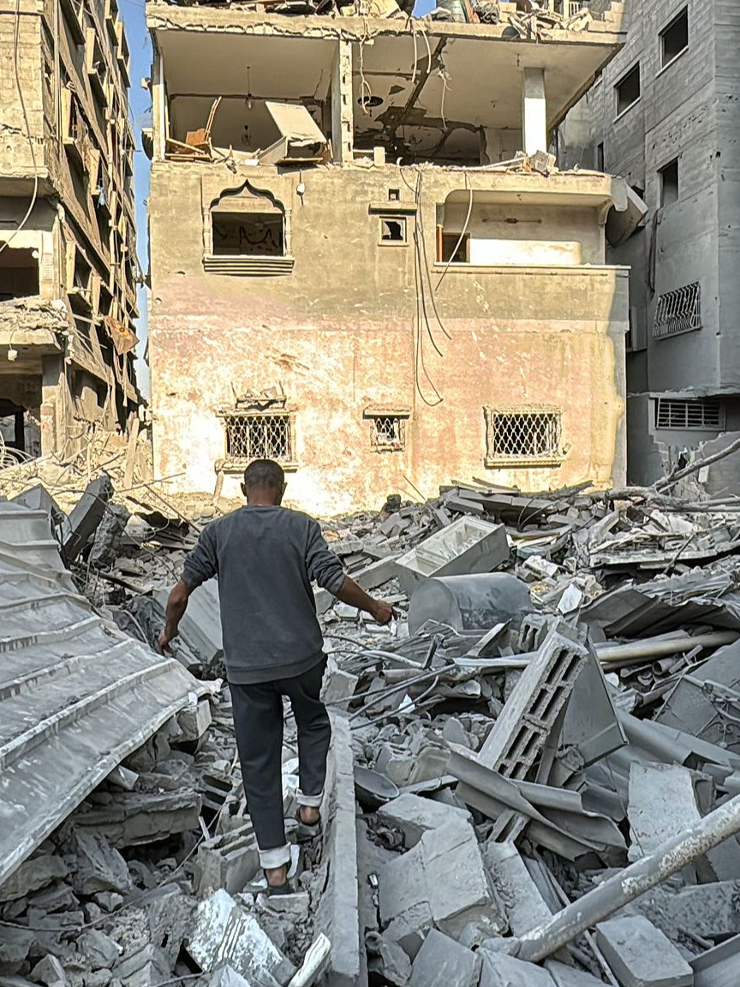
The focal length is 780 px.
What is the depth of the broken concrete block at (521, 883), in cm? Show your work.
Opposite edges: (487, 841), (535, 928)
Real size: about 37.5 cm
Size in the image = sqrt((535 - 487)^2 + (928 - 841)^2) = 99 px
Depth = focal length * real size / size in the image = 780 * 37.5 / 99 = 295.5 cm
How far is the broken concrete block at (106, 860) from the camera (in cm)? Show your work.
Opposite edges: (89, 828), (89, 893)
Real size: about 24.2 cm
Size in the image = 893 - 828 = 65 px
Depth = focal length * real size / size in the image = 780 * 24.2 / 65 = 290.4 cm
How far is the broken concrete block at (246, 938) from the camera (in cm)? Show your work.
Opposite edges: (211, 894), (284, 986)
Real size: about 36.6 cm
Size in the image = sqrt((284 - 211)^2 + (986 - 894)^2) = 117 px
Depth = focal length * real size / size in the image = 780 * 36.6 / 117 = 244.0 cm
